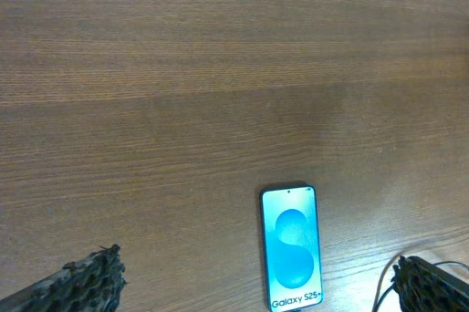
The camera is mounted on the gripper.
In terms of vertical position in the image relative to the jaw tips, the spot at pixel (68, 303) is further down.
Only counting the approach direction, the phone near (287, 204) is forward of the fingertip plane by 9.7 inches.
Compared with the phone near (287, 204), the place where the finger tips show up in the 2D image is lower.
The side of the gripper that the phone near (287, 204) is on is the right.
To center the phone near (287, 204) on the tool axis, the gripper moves 1.1 inches to the right and 5.5 inches down.
